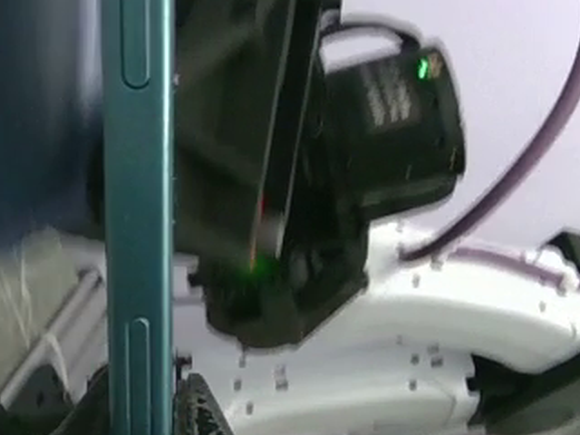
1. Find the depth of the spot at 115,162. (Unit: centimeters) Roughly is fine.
8
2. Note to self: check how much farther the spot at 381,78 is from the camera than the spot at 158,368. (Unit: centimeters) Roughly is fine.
22
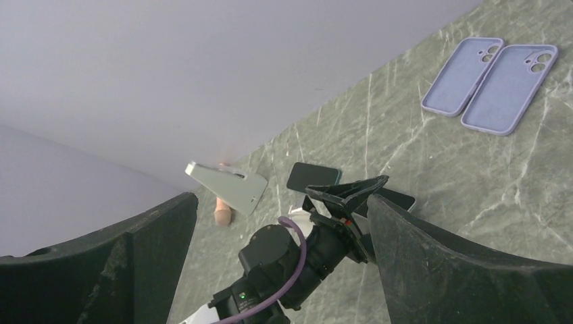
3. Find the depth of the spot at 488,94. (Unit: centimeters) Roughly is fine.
47
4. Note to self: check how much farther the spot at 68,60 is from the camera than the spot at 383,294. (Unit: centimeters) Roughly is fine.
19
